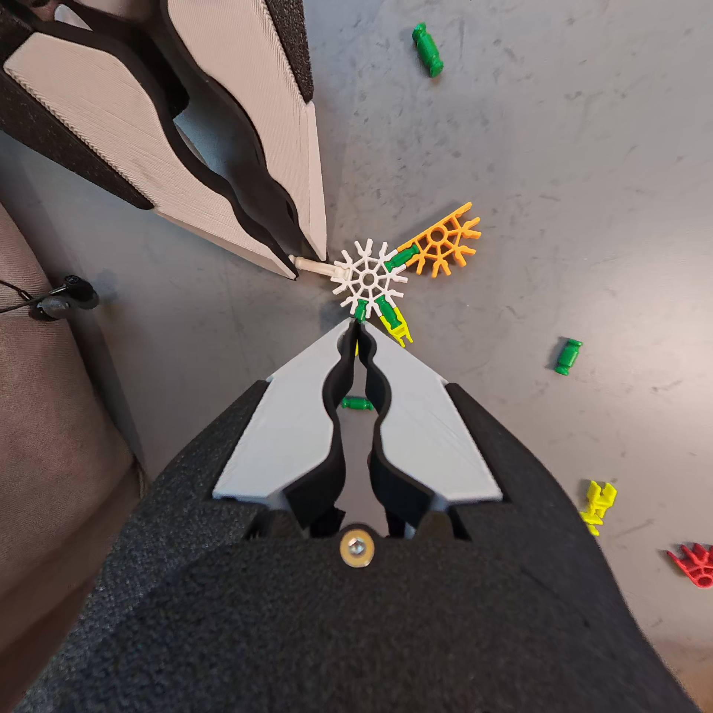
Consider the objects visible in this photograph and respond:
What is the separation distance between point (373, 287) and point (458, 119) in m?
0.081

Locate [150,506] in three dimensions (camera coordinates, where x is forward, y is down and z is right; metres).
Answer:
(0.062, 0.031, -0.043)

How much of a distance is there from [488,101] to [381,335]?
112mm

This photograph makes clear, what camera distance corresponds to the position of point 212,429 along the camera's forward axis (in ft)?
0.260

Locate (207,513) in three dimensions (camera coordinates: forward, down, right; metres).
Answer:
(0.061, 0.032, -0.030)

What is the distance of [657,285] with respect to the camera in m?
0.136

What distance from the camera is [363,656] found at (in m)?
0.041

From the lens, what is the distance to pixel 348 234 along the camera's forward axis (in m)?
0.152

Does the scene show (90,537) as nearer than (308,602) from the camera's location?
No

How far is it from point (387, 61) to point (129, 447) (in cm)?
26.9

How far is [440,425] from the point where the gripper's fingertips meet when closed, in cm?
8.2

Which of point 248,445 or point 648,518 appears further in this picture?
point 648,518

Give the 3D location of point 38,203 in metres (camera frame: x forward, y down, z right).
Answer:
(0.172, -0.088, -0.183)

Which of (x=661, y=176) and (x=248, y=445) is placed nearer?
(x=248, y=445)

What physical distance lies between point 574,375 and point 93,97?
0.693 ft

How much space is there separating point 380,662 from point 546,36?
0.202 meters

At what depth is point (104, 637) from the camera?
0.045 meters

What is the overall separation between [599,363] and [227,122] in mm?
219

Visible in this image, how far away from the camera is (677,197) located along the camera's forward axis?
0.127 metres

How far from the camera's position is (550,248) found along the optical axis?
0.139 metres

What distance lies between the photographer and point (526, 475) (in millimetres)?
68

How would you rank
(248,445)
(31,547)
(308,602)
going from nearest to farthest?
(308,602)
(248,445)
(31,547)

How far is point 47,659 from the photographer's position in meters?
0.169

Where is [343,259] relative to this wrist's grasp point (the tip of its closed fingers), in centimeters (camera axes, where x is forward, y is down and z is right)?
(0.3, -3.6, -0.7)

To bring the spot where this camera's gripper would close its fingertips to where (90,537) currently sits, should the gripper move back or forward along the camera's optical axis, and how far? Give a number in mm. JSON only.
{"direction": "forward", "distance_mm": 28}

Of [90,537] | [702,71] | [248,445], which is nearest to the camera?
[248,445]

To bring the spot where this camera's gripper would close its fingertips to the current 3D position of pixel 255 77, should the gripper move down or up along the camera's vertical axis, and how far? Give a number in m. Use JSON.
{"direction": "up", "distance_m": 0.069}
